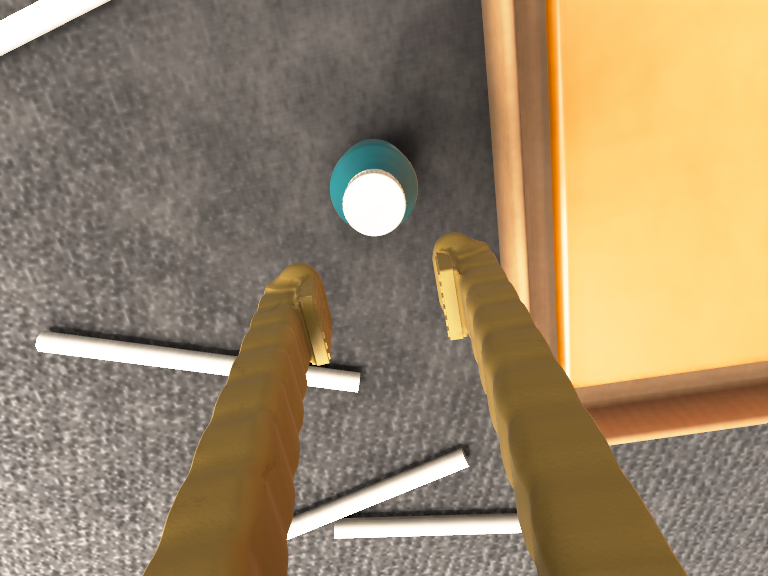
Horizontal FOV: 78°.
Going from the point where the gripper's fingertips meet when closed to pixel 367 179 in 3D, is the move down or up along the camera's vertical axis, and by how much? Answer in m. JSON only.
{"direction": "up", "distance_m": 0.048}

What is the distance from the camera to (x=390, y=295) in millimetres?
361

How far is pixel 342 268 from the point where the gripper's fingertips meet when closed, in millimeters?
124

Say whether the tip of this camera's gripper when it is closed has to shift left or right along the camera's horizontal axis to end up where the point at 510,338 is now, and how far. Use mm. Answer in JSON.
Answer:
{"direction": "right", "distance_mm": 37}

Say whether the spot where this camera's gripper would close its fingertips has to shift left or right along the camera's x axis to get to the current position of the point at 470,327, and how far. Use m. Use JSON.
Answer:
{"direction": "right", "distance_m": 0.032}

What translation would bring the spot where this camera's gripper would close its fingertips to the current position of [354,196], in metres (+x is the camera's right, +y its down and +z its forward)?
(-0.011, -0.041, -0.028)

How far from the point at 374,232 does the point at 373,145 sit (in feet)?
0.199

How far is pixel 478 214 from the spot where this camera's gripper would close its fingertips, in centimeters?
14.0

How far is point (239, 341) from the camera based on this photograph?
14.59 inches

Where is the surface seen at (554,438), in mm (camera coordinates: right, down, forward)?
(33, 29, 92)

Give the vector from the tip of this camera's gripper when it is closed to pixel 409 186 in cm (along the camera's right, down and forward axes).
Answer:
(1.4, -5.3, 1.0)

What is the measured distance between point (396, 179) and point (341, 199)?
0.114 feet

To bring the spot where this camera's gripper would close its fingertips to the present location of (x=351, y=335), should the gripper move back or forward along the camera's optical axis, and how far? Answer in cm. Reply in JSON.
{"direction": "forward", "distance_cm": 13.7}

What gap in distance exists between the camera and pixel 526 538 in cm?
9.7

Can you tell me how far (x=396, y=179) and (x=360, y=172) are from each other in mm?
17

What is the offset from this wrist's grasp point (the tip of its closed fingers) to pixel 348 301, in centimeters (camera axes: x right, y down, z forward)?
(-2.6, 0.9, 12.8)

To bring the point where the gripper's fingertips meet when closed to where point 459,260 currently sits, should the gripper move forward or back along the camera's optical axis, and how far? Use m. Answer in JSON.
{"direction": "back", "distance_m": 0.025}

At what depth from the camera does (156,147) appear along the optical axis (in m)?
0.322

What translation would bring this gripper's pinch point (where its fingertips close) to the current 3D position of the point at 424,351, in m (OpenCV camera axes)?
(0.033, 0.049, 0.143)

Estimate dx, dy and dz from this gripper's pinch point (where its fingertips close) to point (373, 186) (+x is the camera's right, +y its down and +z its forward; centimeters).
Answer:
(-0.3, -4.5, -2.9)
